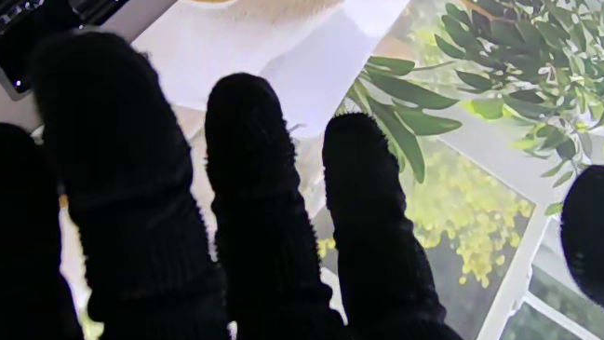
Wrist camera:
How far from the camera would you say the spot at column 499, row 195 is?
A) 9.6 inches B) 20.8 inches
B) 20.8 inches
Range to the spot at column 351, row 25?
A) 10.6 inches B) 21.0 inches
B) 21.0 inches
Please report the distance between the lens and the spot at column 557, row 228.
A) 21.0 inches B) 42.7 inches
A) 21.0 inches
depth of the spot at column 571, row 327
A) 19.8 inches B) 6.2 inches C) 11.1 inches D) 35.4 inches
A) 19.8 inches
camera to the spot at column 404, row 5 distance pls
A) 21.9 inches B) 10.9 inches
A) 21.9 inches
distance camera the spot at column 324, row 0
A) 39.8 inches B) 20.9 inches
B) 20.9 inches
How far away from the viewer does the spot at column 108, row 26 sit?
A) 29.2 inches B) 16.9 inches
B) 16.9 inches
